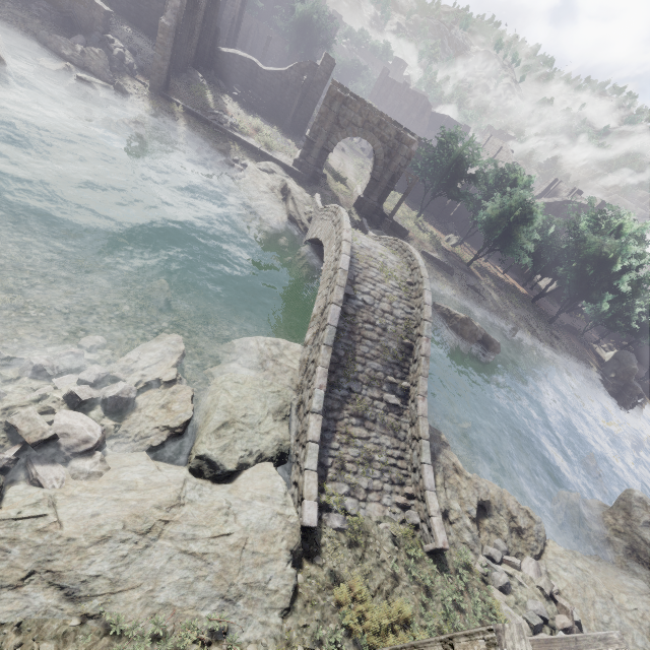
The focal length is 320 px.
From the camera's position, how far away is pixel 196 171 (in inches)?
785

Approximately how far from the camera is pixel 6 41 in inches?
672

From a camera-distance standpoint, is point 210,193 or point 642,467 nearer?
point 210,193

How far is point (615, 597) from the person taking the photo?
34.8 ft

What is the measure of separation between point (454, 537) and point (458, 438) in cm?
625

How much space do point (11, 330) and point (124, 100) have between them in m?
18.3

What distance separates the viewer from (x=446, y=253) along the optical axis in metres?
32.5

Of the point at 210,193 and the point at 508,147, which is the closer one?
the point at 210,193

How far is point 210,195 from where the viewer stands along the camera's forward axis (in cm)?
1934

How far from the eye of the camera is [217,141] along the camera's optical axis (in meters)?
22.1

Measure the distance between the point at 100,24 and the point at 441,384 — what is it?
29890mm

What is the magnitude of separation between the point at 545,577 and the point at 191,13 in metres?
34.7

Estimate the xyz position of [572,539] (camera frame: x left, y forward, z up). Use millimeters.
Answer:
(-11242, 14773, -9764)

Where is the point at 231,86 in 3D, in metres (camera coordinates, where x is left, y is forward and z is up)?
(8.76, 30.31, 22.21)

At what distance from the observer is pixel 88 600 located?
4805 millimetres

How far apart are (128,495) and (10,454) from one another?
216 centimetres

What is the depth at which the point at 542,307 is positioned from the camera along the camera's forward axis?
1672 inches

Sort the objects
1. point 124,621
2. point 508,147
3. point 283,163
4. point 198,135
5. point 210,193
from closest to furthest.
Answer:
point 124,621 → point 210,193 → point 198,135 → point 283,163 → point 508,147

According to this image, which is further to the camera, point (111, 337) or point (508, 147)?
point (508, 147)

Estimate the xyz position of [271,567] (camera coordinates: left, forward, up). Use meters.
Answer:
(1.01, 6.14, -4.58)

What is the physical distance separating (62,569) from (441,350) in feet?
68.3

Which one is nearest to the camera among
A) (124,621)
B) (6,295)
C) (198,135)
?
(124,621)

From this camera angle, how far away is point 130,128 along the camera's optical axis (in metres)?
17.9
